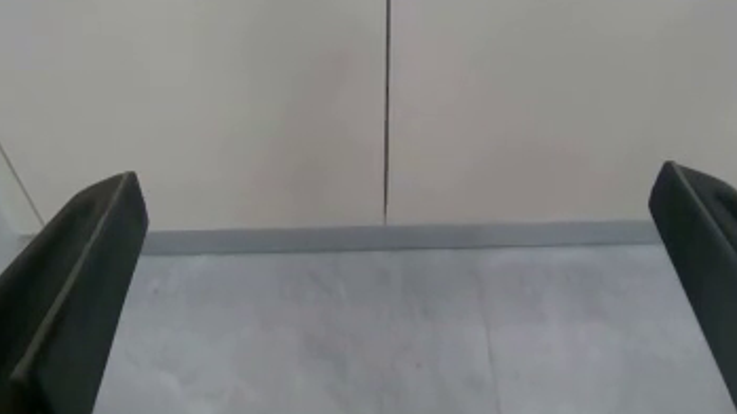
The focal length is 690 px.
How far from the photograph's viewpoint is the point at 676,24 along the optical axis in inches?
26.17

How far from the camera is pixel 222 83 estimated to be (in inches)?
27.58

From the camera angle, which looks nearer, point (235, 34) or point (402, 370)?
point (235, 34)

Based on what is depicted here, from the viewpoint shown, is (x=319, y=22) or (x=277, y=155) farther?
(x=277, y=155)

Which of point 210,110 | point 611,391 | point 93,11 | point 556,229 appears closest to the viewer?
point 93,11

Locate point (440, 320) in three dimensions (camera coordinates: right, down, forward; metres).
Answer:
(0.096, 0.152, 0.921)

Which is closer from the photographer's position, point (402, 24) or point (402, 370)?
point (402, 24)

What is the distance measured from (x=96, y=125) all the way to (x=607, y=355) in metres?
0.673

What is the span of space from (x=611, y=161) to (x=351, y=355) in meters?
0.402

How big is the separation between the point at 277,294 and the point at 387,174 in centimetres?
26.8

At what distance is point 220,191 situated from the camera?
0.821m

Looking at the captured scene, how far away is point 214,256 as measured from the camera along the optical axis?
3.326 ft

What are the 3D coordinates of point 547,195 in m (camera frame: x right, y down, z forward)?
(0.220, -0.014, 0.848)

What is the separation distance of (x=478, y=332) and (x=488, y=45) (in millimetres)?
397

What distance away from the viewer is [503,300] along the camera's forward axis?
3.074 feet

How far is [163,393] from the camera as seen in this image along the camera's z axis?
0.859 metres

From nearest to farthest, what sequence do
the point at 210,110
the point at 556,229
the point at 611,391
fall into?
1. the point at 210,110
2. the point at 611,391
3. the point at 556,229

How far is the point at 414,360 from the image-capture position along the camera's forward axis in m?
0.882

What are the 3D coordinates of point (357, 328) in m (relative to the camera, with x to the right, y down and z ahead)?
(-0.014, 0.164, 0.920)

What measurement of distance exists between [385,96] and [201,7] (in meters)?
0.205

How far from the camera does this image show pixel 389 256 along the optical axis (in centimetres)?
100.5

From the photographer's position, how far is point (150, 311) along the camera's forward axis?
3.109 feet

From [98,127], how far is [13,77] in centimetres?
9.6
